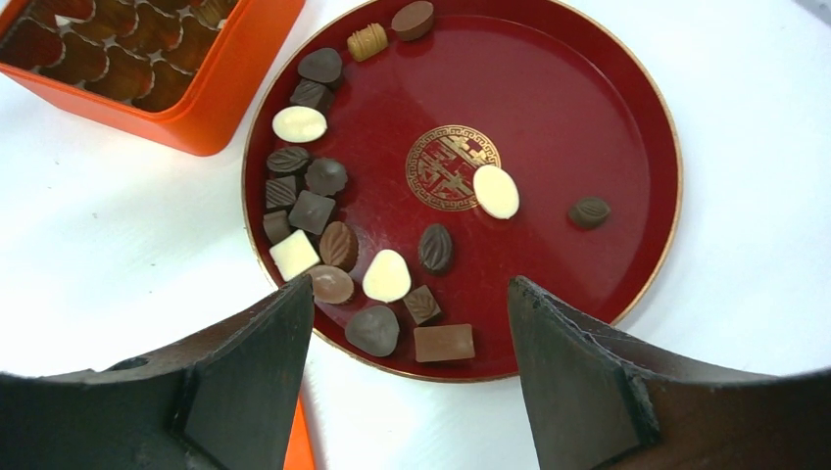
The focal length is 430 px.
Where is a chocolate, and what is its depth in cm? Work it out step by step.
Pixel: (373, 328)
Edges: (352, 317), (397, 340)
Apparent size = √((397 − 352)² + (340 − 317)²) = 51 px
True size ≈ 3.2 cm
Distance = focal length × true size ÷ apparent size = 430 × 3.2 ÷ 51 = 27.0 cm
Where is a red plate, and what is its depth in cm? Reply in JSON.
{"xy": [517, 88], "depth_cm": 33.0}
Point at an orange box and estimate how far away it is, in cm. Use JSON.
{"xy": [194, 126], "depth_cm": 30.5}
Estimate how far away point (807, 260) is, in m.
0.28
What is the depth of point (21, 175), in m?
0.35
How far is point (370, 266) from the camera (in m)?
0.28
